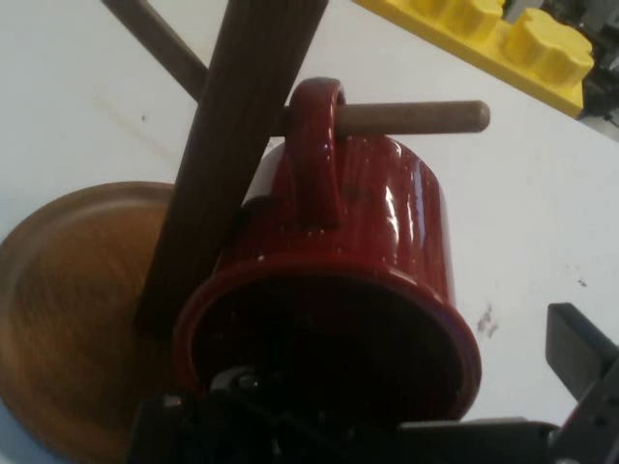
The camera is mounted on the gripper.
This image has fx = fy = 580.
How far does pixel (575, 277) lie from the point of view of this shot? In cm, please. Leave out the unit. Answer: 41.7
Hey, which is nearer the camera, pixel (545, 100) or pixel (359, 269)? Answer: pixel (359, 269)
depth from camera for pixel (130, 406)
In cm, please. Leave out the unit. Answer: 22.7
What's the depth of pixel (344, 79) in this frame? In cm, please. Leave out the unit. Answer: 47.4
